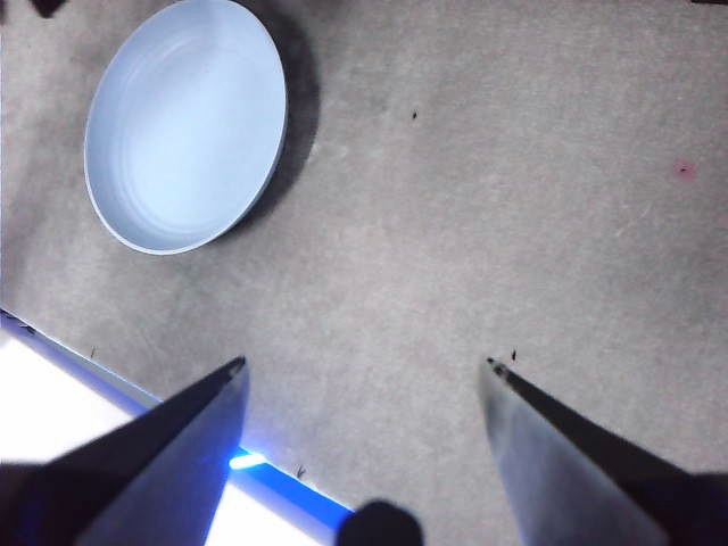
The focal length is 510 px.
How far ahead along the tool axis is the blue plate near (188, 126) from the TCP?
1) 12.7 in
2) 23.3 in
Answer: 1) 12.7 in
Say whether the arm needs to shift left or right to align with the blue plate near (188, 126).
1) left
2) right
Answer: 1) left
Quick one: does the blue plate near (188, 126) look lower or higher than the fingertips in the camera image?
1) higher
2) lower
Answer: 1) higher
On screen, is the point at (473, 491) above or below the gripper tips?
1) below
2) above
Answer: 1) below
